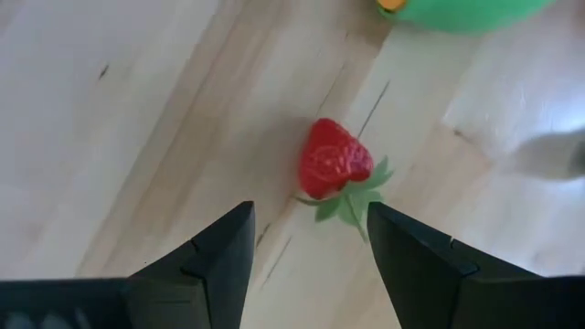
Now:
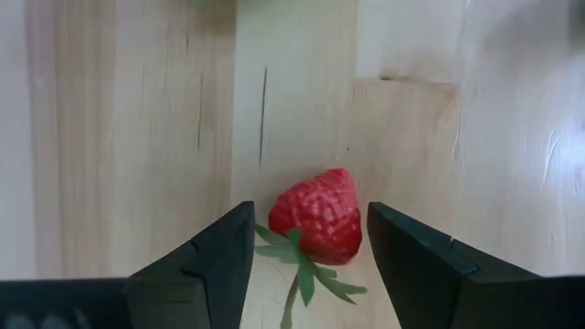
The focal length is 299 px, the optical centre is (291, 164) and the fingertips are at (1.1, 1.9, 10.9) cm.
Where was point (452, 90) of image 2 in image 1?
[491, 162]
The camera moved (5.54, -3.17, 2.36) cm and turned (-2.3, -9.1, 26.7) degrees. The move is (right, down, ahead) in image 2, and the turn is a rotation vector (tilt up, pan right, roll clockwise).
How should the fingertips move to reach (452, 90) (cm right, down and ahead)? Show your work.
Same point in image 1: (491, 162)
Lens distortion: small
Corrected for the turn = (491, 162) rotated by (2.3, 9.1, -26.7) degrees = (539, 35)
Shift in x = 539 - 452 = 87 px
Pixels from centre = 539 - 291 = 248 px
Depth = (focal length * move right - pixels from centre * move ahead) / shift = (299 * 5.54 - 248 * 2.36) / 87 = (1656.46 - 585.28) / 87 = 1071.18 / 87 = 12.3 cm
Right of the camera = (x - centre x) * depth / focal length = (452 - 291) * 12.3 / 299 = 6.6 cm
Down from the camera = (y - centre y) * depth / focal length = (90 - 164) * 12.3 / 299 = -3.0 cm
Offset = (right, down, depth) - fingertips = (6.6, -3.0, 12.3) - (1.1, 1.9, 10.9) = (5.5, -4.9, 1.4) cm
Between the fingers? no
